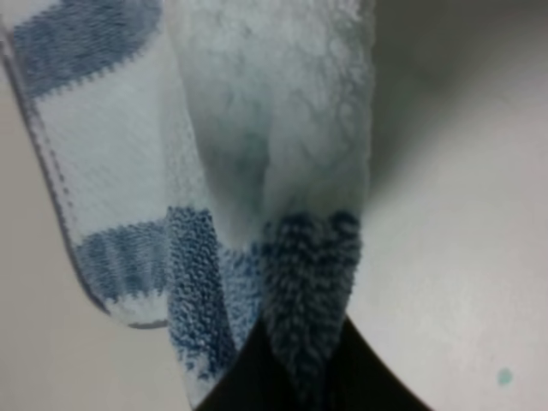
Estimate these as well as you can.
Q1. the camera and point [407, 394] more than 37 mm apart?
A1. Yes

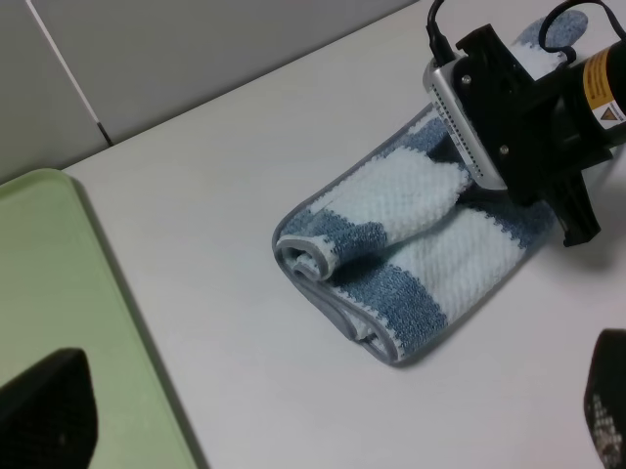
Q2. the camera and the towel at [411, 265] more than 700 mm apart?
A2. No

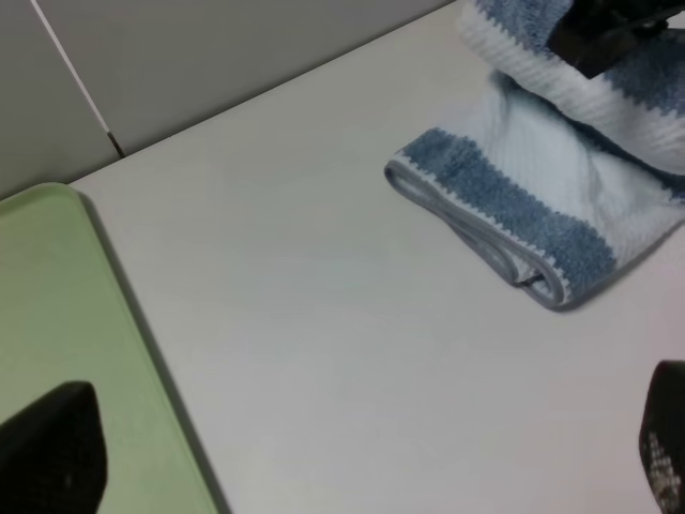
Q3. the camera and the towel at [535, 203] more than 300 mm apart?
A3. Yes

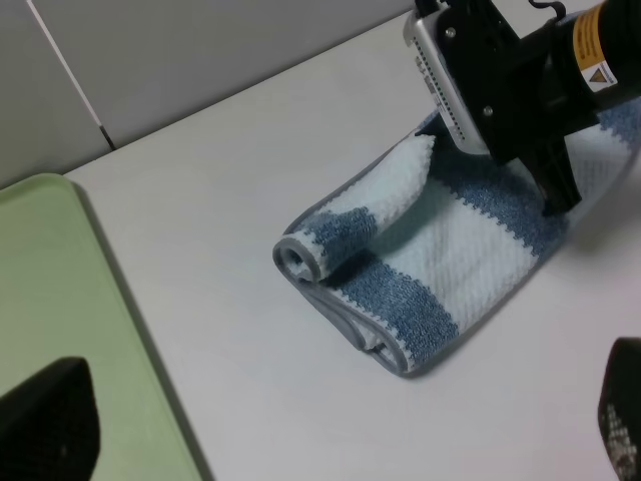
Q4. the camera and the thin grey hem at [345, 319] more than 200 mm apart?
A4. Yes

